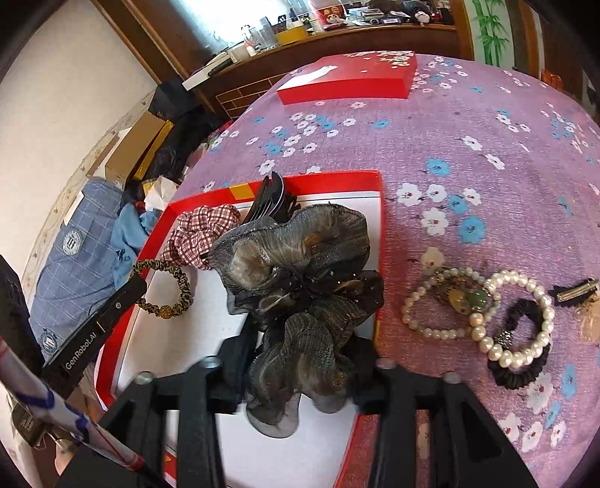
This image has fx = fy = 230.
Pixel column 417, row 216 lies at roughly 162 mm from the camera.
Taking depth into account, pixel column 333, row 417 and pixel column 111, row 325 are 160 mm apart.
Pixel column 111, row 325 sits 119 mm from the camera.
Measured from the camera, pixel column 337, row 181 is 186 mm away.
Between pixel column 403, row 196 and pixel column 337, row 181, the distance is 59 mm.
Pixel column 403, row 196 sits 175 mm from the camera.
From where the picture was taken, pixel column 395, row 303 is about 138 mm away.
